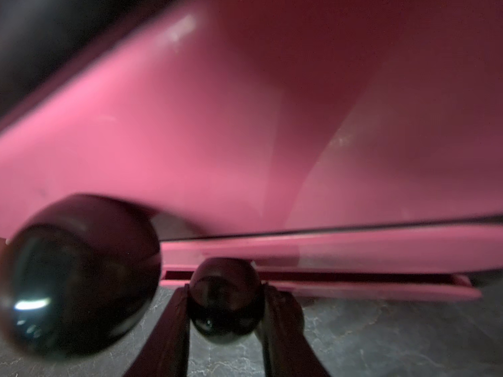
Measured across, the black knob near [226, 305] comes to 3 cm.
